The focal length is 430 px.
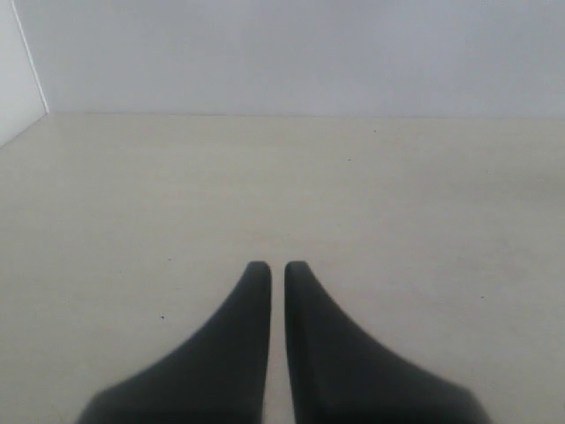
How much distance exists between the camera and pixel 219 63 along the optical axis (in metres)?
0.65

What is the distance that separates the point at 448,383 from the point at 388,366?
0.907 feet

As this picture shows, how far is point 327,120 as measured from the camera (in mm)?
681

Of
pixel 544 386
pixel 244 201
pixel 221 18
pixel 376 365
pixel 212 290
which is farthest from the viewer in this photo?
pixel 221 18

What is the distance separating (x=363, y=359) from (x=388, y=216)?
410 millimetres

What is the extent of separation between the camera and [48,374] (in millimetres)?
308

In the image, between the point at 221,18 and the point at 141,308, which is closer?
the point at 141,308

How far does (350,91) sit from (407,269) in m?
0.34

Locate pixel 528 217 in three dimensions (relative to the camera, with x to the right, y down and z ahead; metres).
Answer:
(0.261, 0.027, 0.463)

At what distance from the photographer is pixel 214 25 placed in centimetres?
61.7

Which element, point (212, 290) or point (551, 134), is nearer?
point (212, 290)

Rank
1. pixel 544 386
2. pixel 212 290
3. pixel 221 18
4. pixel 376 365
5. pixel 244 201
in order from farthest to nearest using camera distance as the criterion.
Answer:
1. pixel 221 18
2. pixel 244 201
3. pixel 212 290
4. pixel 544 386
5. pixel 376 365

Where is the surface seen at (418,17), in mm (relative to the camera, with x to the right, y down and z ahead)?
(182, -232, 581)

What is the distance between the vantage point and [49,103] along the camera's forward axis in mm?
717

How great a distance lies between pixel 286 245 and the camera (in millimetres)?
426

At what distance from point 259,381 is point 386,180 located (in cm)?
45.3

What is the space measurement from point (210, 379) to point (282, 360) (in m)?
0.28

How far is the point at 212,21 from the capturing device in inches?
24.18

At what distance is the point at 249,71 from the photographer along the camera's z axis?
2.137ft

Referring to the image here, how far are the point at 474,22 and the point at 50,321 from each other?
593 millimetres

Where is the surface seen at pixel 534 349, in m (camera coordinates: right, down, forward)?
(0.188, 0.116, 0.325)

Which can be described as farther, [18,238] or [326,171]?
[326,171]

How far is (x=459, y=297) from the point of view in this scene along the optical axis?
1.209ft
